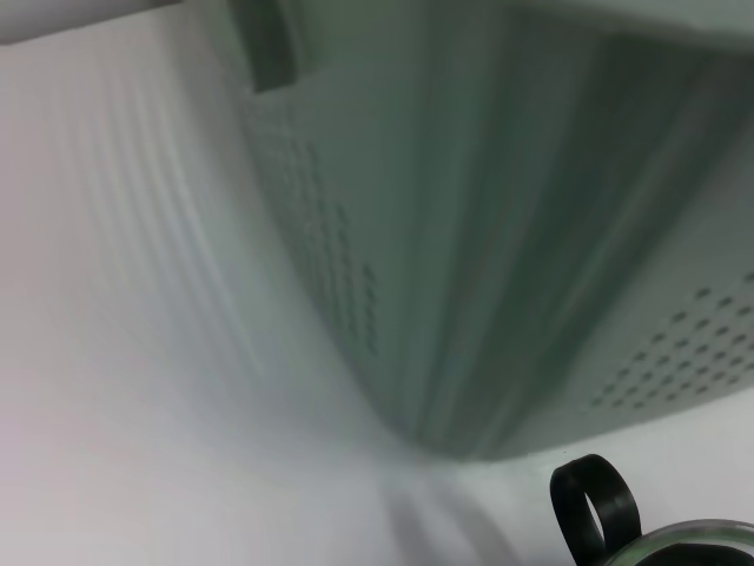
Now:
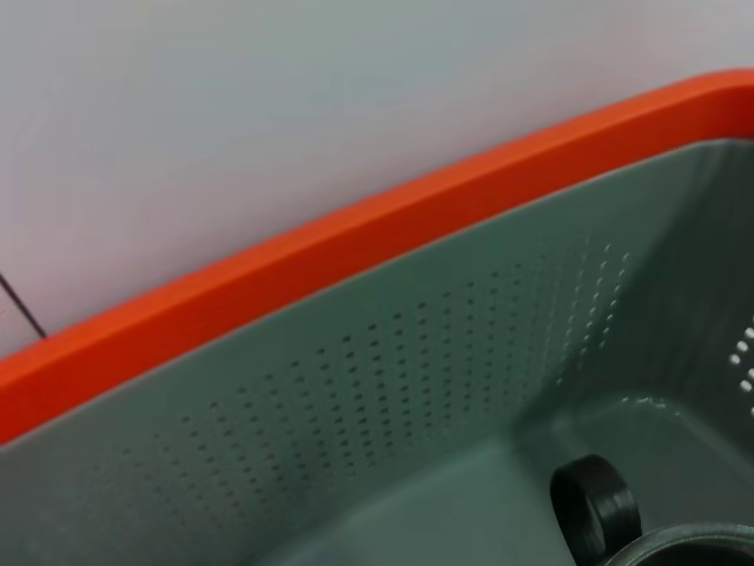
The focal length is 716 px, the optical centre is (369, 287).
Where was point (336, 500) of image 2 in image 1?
out of view
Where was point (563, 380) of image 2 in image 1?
out of view
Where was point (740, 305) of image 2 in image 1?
out of view
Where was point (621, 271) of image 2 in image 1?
out of view
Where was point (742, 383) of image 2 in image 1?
out of view
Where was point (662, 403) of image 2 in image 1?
out of view
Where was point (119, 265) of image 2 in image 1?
out of view
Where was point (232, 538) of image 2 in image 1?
out of view
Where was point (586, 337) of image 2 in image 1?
out of view
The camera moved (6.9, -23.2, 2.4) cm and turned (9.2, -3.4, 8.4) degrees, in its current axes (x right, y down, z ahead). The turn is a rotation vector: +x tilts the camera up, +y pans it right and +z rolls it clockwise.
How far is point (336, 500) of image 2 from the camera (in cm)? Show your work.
In image 1: out of view, so can't triangulate
Depth ≈ 32.9 cm
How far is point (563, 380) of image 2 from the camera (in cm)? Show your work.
In image 1: out of view, so can't triangulate
Depth ≈ 34.7 cm
